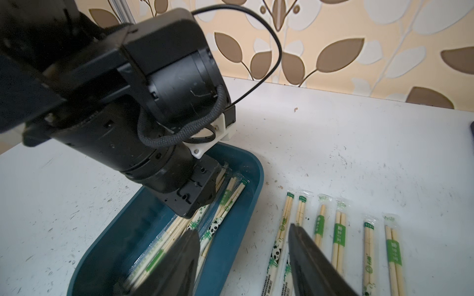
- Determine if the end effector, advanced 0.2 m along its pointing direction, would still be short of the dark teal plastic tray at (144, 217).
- Nope.
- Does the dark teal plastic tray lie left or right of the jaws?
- Left.
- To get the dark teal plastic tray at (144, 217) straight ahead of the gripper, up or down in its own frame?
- Down.
